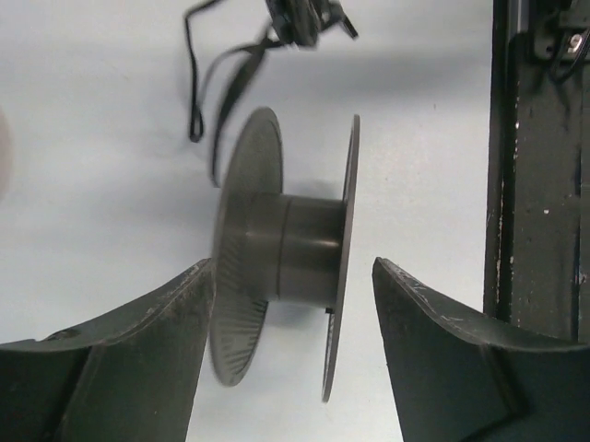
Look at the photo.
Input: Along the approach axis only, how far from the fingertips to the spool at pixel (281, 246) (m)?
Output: 0.055
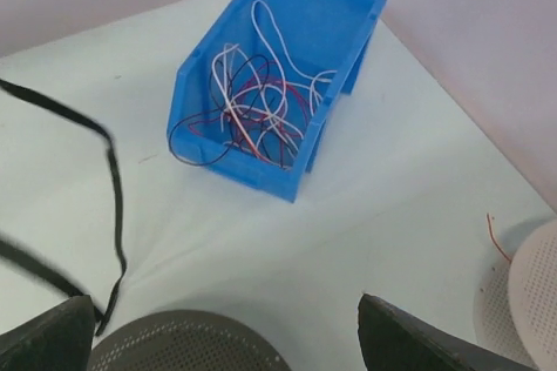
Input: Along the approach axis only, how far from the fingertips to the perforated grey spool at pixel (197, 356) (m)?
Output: 0.090
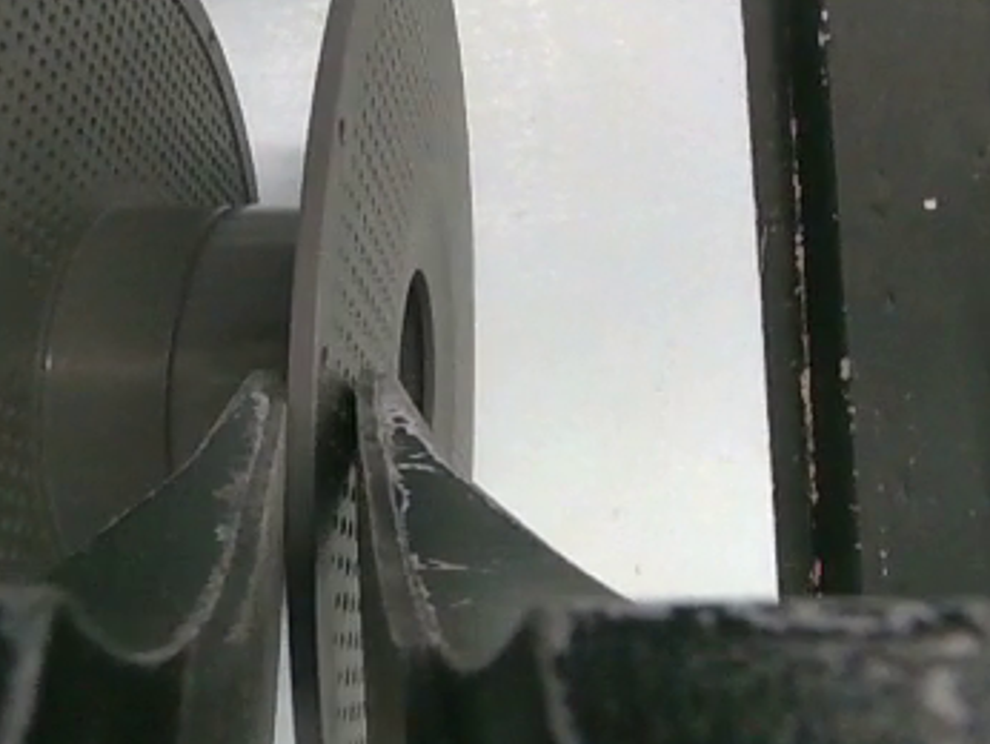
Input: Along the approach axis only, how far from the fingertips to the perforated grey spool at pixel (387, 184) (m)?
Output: 0.036
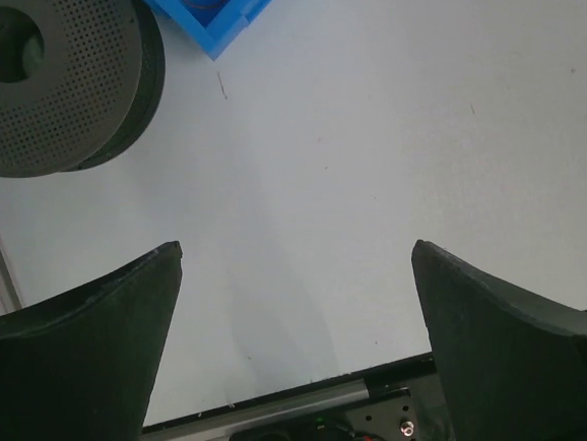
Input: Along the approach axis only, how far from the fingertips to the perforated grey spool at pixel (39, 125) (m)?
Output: 0.153
